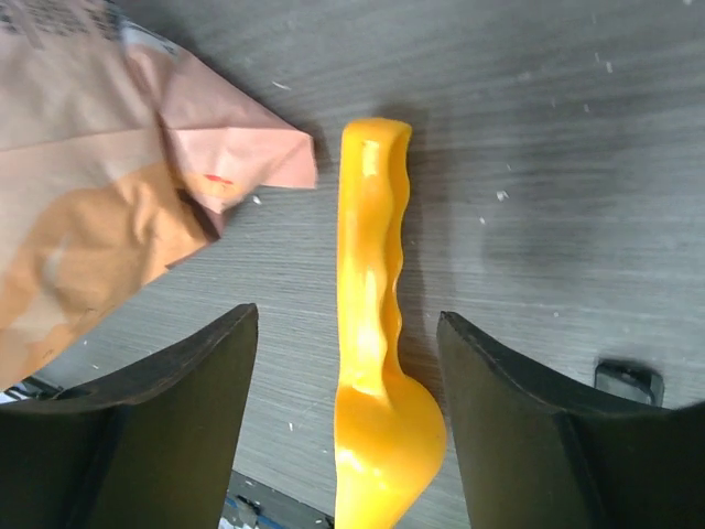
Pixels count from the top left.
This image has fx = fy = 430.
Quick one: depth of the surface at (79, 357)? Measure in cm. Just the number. 49.8
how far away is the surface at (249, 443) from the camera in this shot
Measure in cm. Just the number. 36.6
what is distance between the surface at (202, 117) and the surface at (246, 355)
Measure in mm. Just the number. 101
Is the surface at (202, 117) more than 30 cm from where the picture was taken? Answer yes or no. No.
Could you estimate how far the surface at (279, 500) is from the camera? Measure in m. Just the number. 0.389
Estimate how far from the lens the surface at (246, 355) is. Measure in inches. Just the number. 5.4
